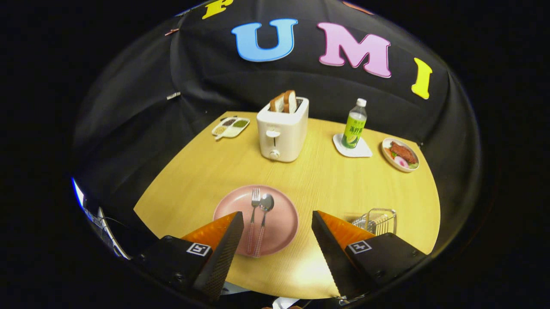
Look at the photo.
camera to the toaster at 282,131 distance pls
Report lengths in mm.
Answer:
361 mm
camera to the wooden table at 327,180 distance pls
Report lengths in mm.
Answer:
386 mm
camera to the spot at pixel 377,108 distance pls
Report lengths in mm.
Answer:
544 mm
